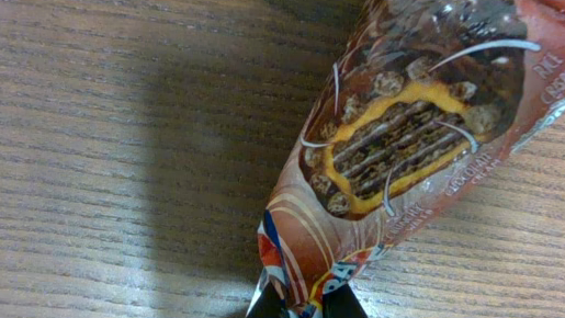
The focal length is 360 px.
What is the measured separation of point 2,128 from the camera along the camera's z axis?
0.090 metres

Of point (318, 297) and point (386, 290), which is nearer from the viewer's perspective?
point (318, 297)

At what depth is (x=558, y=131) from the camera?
0.300 ft

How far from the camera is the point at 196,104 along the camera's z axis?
0.089 metres

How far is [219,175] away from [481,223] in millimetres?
73

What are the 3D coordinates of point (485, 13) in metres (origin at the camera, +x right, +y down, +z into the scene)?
(0.036, -0.026, 0.061)

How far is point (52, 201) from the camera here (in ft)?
0.308

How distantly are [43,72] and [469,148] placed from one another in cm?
9.6

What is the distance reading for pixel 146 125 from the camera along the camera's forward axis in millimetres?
90

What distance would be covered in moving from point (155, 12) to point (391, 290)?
0.314 ft

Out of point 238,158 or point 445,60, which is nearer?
point 445,60

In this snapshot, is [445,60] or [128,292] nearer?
[445,60]

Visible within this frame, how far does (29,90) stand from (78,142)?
16 mm

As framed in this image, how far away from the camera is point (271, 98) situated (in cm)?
8.9

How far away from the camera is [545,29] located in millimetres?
59

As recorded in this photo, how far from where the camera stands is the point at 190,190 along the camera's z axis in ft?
0.308

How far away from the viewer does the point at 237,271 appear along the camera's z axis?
0.099 m

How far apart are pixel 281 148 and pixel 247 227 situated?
23 mm

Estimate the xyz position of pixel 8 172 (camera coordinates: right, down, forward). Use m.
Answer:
(-0.069, 0.004, 0.092)

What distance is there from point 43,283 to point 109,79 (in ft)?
0.193

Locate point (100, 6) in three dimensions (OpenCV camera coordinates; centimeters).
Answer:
(-4.2, -3.5, 8.4)
